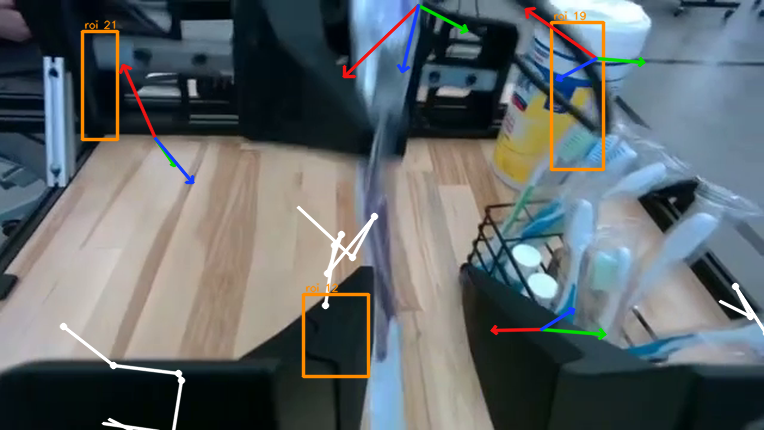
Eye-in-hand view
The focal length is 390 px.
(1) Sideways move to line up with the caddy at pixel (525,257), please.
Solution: 101 millimeters right
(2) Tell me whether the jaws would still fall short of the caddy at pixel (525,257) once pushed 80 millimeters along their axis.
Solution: yes
